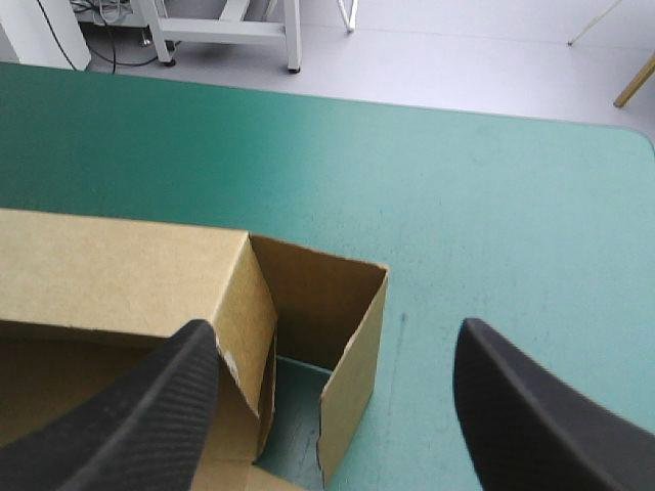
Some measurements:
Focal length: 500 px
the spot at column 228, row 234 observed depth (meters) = 0.36
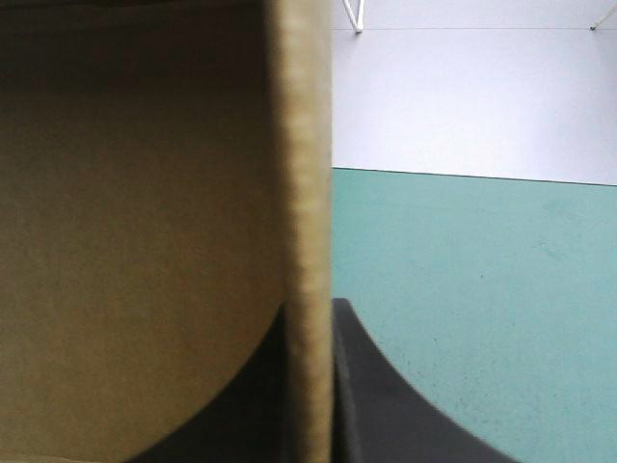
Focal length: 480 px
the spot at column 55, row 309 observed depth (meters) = 0.18
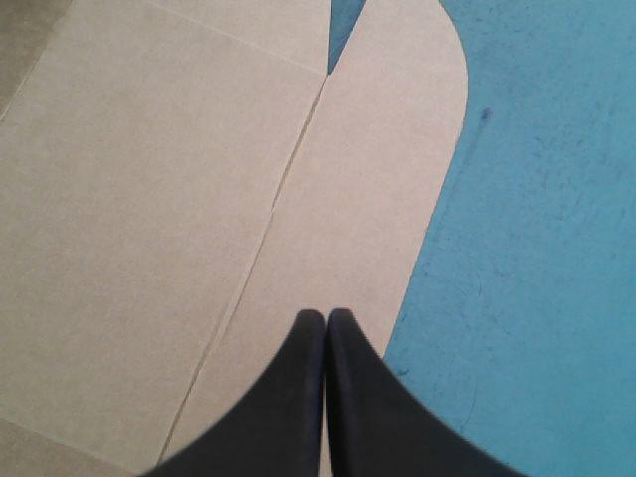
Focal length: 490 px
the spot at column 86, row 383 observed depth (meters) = 0.29
